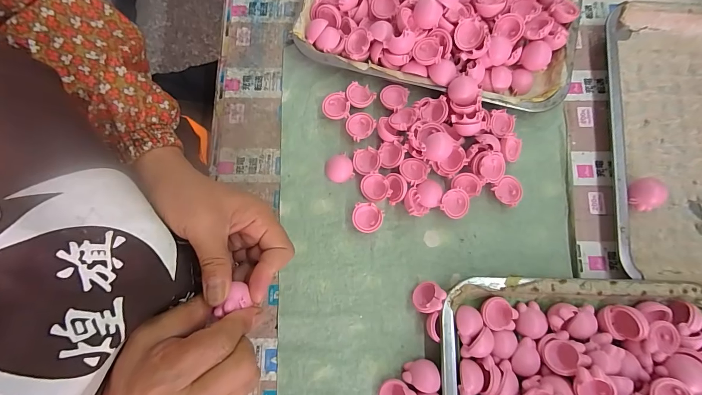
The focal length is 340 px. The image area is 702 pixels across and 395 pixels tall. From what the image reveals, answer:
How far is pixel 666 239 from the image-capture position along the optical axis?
34.2 cm

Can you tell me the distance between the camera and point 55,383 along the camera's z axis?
0.185 meters

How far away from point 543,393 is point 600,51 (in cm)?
36.9

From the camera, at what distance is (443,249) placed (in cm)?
34.2

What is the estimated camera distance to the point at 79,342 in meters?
0.197

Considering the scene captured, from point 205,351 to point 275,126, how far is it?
0.232 metres

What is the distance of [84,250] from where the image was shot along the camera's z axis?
206 mm

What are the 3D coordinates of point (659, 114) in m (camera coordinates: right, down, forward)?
(0.337, -0.090, 0.370)

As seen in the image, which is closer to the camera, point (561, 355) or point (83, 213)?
point (83, 213)

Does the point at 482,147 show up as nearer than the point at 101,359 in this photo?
No

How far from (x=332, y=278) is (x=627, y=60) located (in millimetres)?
407

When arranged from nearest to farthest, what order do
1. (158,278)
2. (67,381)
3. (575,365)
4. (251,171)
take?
1. (67,381)
2. (158,278)
3. (575,365)
4. (251,171)

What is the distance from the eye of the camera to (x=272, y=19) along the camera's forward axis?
1.301 feet

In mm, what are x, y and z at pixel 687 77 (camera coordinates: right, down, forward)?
(375, -133, 376)

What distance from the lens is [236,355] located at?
230 millimetres

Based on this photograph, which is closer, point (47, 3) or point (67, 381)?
point (67, 381)

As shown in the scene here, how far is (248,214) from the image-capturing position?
0.919ft

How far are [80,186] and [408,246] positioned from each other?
0.267 metres

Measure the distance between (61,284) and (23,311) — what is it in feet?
0.067

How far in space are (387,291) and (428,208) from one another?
0.304ft

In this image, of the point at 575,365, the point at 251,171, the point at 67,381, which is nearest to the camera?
the point at 67,381

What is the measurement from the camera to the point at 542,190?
0.354m

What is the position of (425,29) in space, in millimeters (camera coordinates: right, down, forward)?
(77, -172, 346)
